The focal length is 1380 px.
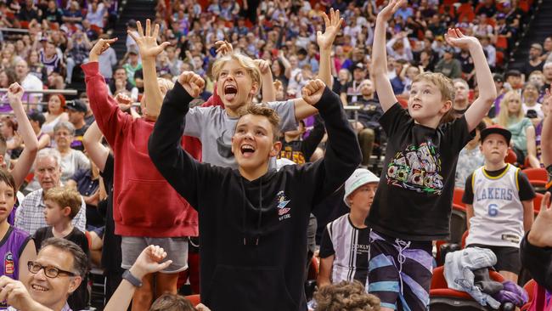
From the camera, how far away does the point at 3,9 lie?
107ft

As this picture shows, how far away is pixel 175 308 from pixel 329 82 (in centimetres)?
179

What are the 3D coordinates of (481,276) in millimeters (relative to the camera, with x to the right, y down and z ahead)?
(1320, 779, 8861)

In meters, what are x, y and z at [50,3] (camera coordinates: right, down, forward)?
(-5.50, -3.70, 33.58)

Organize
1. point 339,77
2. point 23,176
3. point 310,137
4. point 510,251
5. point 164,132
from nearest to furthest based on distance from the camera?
point 164,132 < point 23,176 < point 510,251 < point 310,137 < point 339,77

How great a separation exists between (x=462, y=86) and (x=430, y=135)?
7.92 m

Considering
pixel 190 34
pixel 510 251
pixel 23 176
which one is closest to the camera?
pixel 23 176

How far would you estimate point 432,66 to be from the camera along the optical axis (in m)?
26.4

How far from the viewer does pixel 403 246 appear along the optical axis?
6.99 meters

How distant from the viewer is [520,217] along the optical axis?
10372mm

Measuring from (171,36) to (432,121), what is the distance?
79.3ft

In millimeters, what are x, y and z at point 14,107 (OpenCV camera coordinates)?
(-1537, -281, 8079)

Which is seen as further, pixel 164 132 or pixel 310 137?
pixel 310 137

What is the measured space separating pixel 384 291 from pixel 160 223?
1.33m

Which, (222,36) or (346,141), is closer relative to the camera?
(346,141)

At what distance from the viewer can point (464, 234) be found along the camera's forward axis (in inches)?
439

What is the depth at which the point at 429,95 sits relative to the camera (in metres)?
7.21

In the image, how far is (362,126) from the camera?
17599 millimetres

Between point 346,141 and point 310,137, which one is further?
point 310,137

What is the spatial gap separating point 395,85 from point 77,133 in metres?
8.29

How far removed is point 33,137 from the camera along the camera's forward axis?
8161 mm

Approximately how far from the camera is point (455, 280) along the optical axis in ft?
29.3

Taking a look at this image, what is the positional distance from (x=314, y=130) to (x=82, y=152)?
11.0 ft
